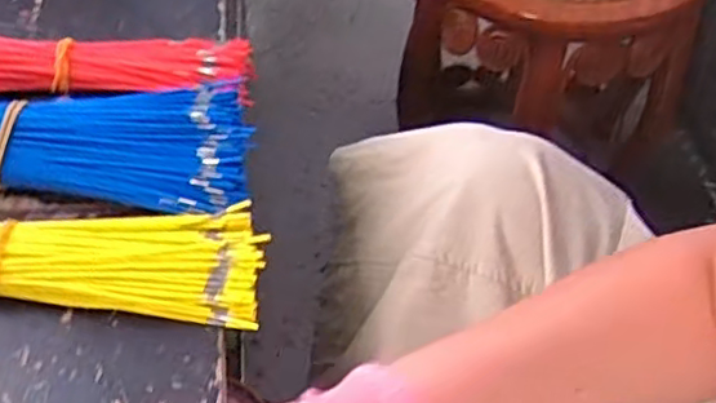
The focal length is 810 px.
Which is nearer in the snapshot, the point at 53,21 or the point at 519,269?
the point at 519,269

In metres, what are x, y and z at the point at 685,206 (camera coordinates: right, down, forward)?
(0.434, 0.007, 1.188)

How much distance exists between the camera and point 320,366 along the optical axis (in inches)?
24.92

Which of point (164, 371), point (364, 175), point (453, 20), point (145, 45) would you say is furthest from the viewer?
point (453, 20)

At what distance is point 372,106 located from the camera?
1377 mm

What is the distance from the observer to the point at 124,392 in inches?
16.69

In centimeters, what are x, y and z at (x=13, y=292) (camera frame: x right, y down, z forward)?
(-20.0, 5.3, 44.8)

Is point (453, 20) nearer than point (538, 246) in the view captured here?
No

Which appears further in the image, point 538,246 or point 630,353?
point 538,246

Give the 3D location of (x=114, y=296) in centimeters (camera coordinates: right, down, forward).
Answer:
(-13.9, 5.4, 44.8)

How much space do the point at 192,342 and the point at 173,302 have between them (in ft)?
0.082

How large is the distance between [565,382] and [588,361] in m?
0.014

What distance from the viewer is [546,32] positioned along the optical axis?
0.942m

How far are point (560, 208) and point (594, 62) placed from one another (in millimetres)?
500

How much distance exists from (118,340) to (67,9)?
331 millimetres

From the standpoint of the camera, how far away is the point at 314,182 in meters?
1.261

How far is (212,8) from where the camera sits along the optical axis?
651 millimetres

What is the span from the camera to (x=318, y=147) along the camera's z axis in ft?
4.287

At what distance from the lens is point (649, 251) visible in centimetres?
40.1

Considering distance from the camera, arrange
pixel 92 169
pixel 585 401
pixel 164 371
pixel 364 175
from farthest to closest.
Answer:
pixel 364 175, pixel 92 169, pixel 164 371, pixel 585 401

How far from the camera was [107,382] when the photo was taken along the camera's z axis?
42.6cm

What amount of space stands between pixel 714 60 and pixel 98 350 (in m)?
0.883

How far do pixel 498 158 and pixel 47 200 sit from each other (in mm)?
294
